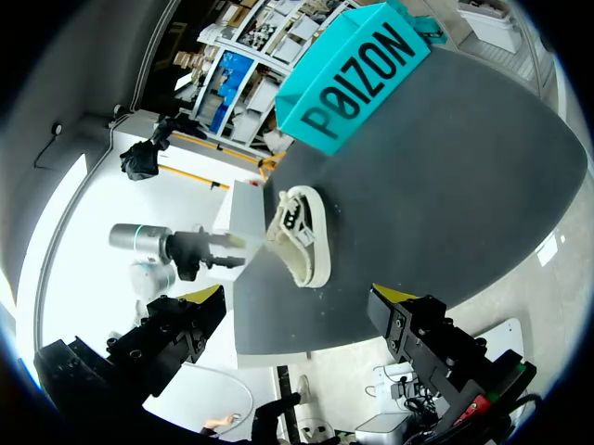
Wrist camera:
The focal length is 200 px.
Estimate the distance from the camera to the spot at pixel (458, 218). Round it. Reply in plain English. Around 0.19 meters.
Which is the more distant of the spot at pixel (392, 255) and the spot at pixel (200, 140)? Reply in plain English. The spot at pixel (200, 140) is more distant.
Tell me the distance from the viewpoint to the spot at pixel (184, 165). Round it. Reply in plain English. Its depth is about 2.04 meters.
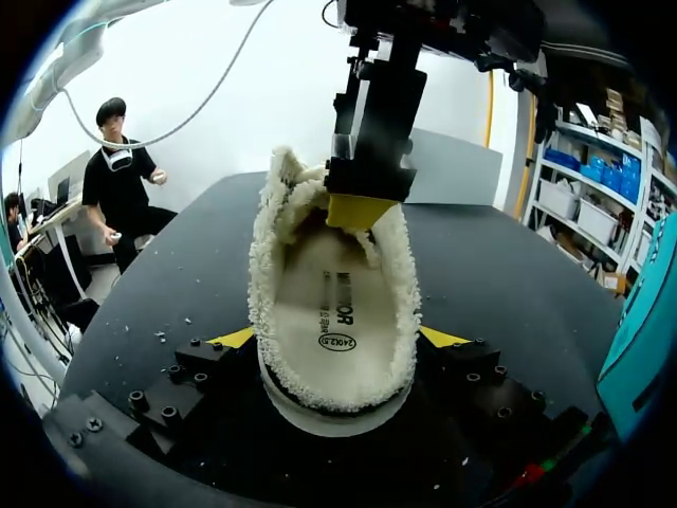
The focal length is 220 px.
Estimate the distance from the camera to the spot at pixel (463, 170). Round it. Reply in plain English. Around 0.39 meters.
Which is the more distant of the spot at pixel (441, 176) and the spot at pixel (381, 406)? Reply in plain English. The spot at pixel (441, 176) is more distant.
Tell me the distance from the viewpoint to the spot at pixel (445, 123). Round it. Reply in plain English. Its depth is about 1.32 meters.
